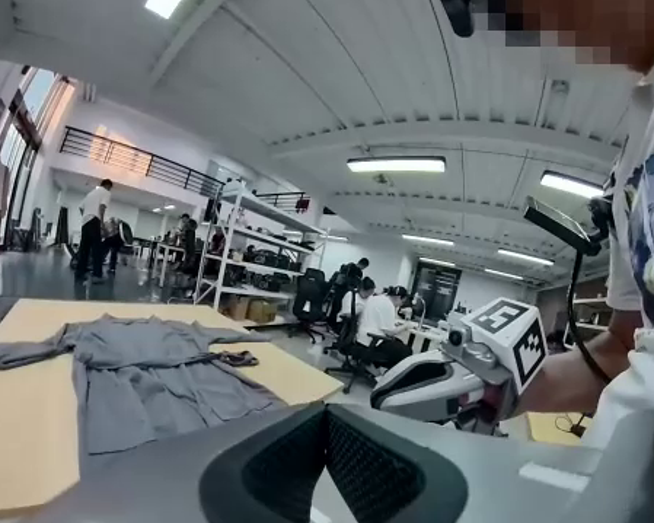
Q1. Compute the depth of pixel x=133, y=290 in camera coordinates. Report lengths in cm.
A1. 256.7 cm.

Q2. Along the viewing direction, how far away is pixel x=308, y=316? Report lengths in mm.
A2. 3243 mm.

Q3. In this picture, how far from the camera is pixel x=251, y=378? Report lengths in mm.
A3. 570 mm.

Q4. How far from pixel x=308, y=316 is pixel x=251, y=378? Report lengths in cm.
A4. 272.0 cm.

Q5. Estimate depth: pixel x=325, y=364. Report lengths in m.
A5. 2.538 m.

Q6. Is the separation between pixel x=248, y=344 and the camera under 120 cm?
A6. Yes.

